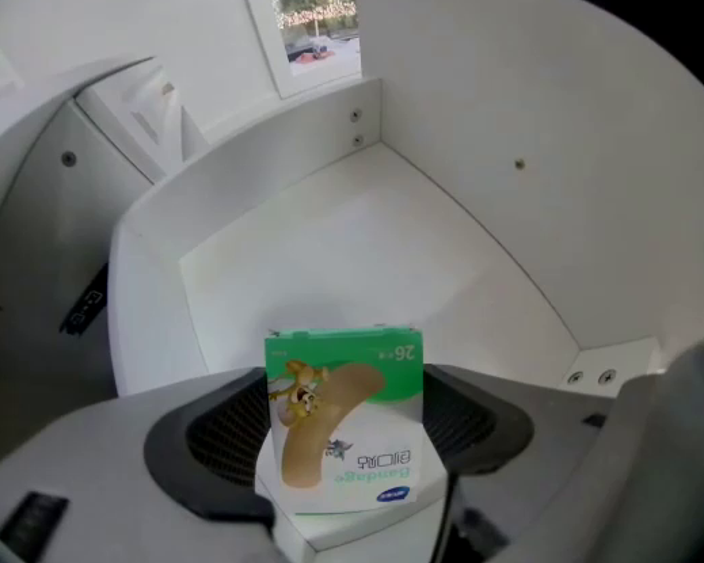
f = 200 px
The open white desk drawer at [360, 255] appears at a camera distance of 18 cm.
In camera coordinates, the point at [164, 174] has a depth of 15 cm.
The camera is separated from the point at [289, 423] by 7 cm.
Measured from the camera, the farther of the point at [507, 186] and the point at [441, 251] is the point at [441, 251].
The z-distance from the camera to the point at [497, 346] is 15 cm.
